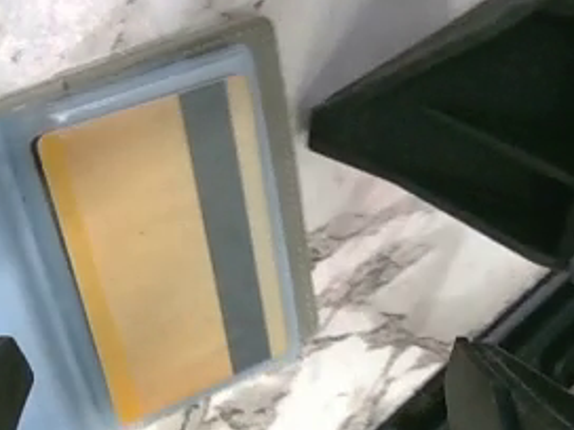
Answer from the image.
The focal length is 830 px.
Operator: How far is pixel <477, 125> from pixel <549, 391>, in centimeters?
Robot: roughly 10.5 centimeters
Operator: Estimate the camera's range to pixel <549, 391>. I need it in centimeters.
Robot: roughly 11.4 centimeters
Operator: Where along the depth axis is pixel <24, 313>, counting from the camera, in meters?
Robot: roughly 0.197 meters
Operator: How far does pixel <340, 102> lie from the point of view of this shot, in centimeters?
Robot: roughly 22.6 centimeters
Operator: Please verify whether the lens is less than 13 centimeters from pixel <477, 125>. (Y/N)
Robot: N
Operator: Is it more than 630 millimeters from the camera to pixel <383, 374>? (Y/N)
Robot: N
